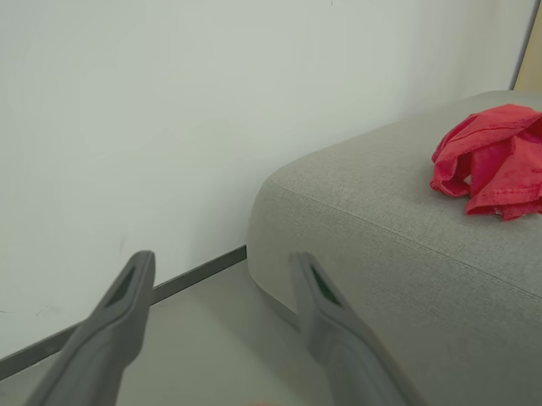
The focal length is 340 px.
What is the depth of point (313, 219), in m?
0.540
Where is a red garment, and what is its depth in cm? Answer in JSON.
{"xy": [515, 147], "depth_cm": 37.3}
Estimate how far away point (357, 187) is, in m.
0.519
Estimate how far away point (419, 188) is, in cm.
47.9
